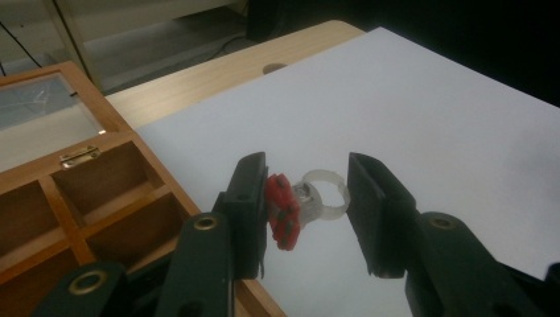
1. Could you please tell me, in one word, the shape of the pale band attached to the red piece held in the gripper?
Round
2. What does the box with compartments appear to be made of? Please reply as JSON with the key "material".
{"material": "wood"}
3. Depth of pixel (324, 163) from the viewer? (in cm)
29.6 centimeters
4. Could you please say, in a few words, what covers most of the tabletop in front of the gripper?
A large white sheet
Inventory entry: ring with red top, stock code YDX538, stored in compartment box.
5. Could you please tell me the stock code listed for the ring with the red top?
The stock code listed for the ring is YDX538.
